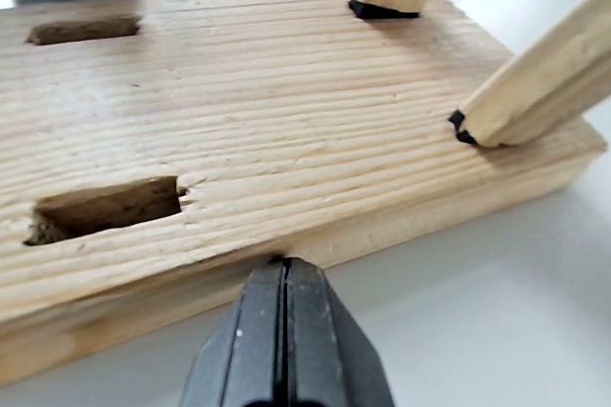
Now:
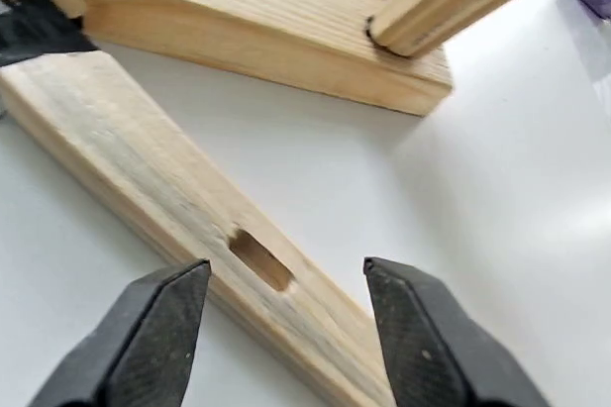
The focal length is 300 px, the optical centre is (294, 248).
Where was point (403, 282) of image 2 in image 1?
on the gripper
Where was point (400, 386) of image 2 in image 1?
on the gripper
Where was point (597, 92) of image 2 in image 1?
out of view
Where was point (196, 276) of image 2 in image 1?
on the gripper
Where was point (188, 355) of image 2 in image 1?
on the gripper
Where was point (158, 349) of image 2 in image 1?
on the gripper
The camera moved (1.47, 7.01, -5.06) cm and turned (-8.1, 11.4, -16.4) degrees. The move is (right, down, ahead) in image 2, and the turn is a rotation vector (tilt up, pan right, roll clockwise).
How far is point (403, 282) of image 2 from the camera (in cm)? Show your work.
In image 1: it moves with the camera, so can't triangulate
Estimated depth ≈ 7.2 cm
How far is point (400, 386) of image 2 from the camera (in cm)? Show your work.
In image 1: it moves with the camera, so can't triangulate
Estimated depth ≈ 7.2 cm
